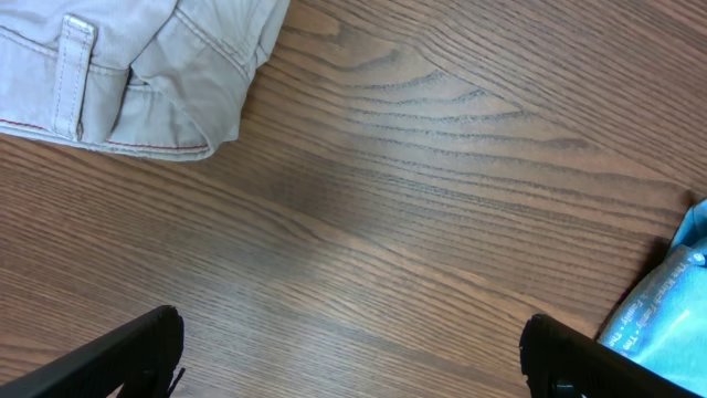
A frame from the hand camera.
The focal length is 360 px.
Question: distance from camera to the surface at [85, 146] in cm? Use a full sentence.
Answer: The depth at the surface at [85, 146] is 18 centimeters.

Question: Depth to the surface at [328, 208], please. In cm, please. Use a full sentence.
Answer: As far as I can tell, the surface at [328, 208] is 25 centimeters from the camera.

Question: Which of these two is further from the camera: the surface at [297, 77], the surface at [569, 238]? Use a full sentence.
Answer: Out of the surface at [297, 77] and the surface at [569, 238], the one further from the camera is the surface at [569, 238].

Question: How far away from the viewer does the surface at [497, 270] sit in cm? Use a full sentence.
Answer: The depth of the surface at [497, 270] is 27 centimeters.

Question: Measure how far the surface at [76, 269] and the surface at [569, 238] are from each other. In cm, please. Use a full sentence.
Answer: The straight-line distance between the surface at [76, 269] and the surface at [569, 238] is 35 centimeters.

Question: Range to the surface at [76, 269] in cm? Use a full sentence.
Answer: Along the camera's viewing axis, the surface at [76, 269] is 25 centimeters out.

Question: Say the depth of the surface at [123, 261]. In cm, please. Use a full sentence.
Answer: The distance from the camera to the surface at [123, 261] is 25 centimeters.

